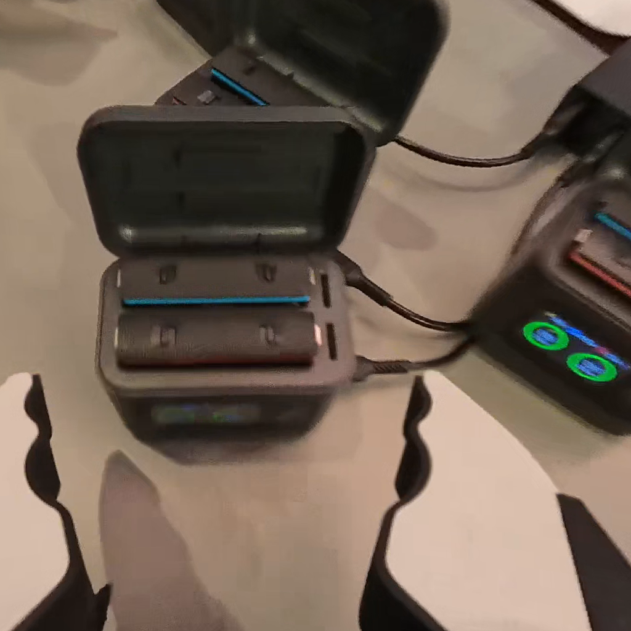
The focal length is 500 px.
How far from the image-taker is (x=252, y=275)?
0.15m

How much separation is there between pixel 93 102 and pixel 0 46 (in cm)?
6.4

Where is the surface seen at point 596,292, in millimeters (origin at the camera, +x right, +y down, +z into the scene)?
(84, -4, 176)

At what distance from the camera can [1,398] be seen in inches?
3.85

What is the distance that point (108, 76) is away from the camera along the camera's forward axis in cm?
26.1

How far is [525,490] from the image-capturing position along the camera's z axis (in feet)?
0.29

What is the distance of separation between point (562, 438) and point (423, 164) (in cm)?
14.0

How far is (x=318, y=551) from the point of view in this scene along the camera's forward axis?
0.17 m

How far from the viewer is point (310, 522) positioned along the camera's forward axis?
169 mm

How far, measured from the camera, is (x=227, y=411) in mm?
152

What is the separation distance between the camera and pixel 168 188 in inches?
5.68

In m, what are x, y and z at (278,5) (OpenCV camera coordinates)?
(-0.017, -0.107, 0.197)

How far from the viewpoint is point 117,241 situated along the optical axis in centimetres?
15.1

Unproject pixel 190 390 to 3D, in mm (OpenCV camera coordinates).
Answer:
(-36, 22, 136)
